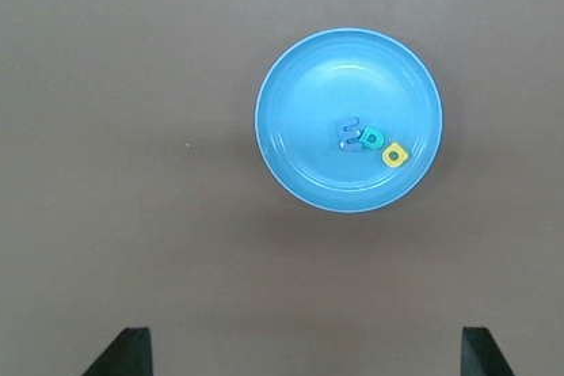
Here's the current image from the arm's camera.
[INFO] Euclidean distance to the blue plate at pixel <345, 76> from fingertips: 420 millimeters
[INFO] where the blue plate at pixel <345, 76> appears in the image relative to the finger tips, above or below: above
